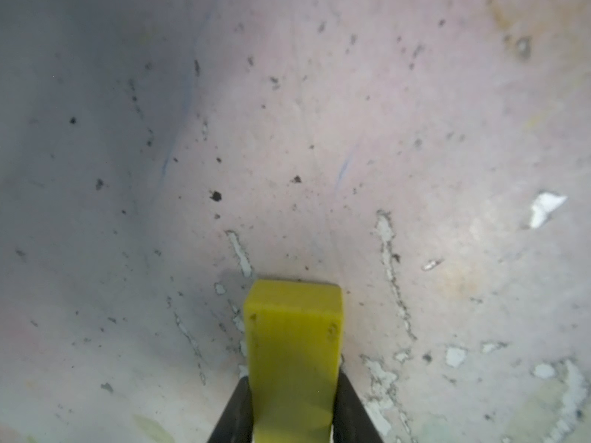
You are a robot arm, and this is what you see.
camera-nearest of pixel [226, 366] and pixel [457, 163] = pixel [457, 163]
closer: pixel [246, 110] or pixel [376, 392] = pixel [246, 110]
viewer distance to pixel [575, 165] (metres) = 0.058
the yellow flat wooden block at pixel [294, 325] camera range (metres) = 0.071
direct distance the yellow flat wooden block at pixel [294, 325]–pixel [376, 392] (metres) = 0.047
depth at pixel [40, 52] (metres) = 0.070
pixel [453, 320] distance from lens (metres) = 0.075
